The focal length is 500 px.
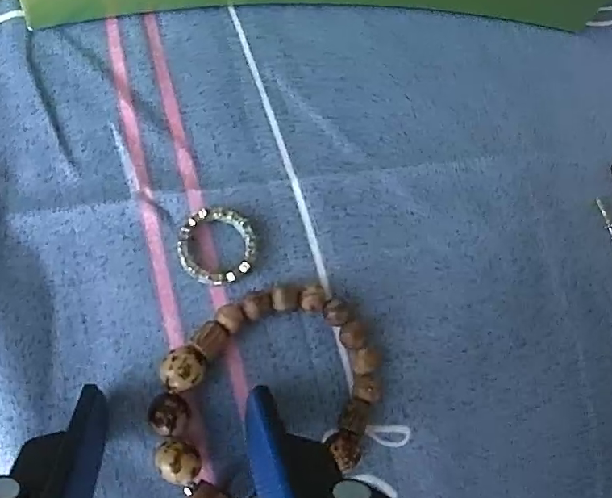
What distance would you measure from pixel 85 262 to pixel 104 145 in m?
0.039

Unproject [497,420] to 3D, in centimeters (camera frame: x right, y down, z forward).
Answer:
(6.5, 5.3, 14.7)

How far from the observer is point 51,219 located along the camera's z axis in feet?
0.425

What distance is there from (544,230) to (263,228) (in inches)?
4.35

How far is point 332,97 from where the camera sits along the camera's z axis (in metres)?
0.169

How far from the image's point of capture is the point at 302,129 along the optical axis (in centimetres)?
16.1

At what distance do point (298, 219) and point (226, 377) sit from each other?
0.169ft

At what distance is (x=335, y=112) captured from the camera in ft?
0.549

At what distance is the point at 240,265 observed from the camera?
0.136m

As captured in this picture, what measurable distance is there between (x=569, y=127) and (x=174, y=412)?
0.203 m

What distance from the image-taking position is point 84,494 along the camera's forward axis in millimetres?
80

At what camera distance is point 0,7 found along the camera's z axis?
14.9cm

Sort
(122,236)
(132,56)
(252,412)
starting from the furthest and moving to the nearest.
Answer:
(132,56) → (122,236) → (252,412)

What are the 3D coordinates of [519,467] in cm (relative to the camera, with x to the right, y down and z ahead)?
(7.6, 6.9, 14.4)

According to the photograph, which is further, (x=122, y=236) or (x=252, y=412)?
(x=122, y=236)

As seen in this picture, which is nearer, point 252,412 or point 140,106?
point 252,412

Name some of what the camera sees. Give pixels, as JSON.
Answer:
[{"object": "small sparkly ring", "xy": [217, 247]}, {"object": "brown wooden bead bracelet", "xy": [358, 354]}]

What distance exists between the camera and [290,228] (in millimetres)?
148
